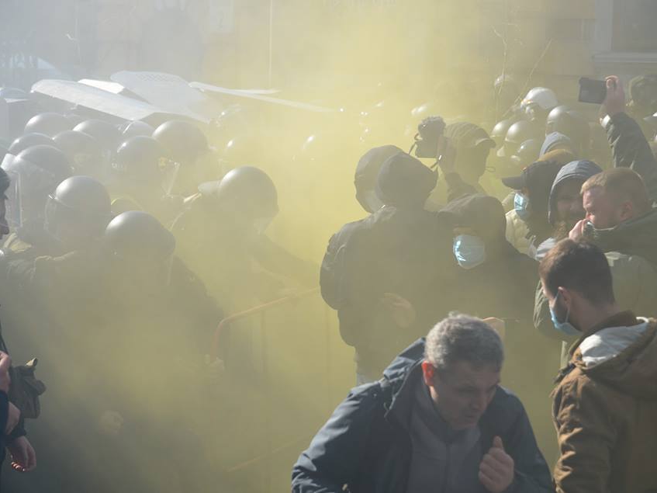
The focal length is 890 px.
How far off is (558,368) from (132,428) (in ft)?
7.21

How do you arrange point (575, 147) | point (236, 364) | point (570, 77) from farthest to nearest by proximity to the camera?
point (570, 77) → point (575, 147) → point (236, 364)

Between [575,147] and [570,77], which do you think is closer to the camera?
[575,147]

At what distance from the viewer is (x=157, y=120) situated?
40.4 feet

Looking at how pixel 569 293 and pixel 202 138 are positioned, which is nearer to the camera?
pixel 569 293

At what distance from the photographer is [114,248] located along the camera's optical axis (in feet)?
15.7

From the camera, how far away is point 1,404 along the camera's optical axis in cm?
259

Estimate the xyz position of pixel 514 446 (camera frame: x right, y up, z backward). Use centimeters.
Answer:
(54, -58, -256)

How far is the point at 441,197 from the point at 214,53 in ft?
68.2

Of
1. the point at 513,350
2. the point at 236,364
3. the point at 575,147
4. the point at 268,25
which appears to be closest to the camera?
the point at 513,350

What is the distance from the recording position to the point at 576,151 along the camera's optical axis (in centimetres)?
625

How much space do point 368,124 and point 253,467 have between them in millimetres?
6035

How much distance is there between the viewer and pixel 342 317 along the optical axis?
178 inches

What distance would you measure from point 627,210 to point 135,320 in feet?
8.43

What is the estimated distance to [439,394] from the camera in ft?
8.01

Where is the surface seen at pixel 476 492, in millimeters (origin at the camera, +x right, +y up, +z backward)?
(415, -688, -2484)

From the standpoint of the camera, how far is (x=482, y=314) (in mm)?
4257

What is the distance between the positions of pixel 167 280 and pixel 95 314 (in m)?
0.42

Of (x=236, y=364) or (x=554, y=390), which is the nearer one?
(x=554, y=390)

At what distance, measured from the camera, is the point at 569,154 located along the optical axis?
461 cm

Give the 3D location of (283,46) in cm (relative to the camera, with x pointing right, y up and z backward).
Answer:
(-109, 484, -2149)

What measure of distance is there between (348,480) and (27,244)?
12.7 ft

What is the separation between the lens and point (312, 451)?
8.35ft
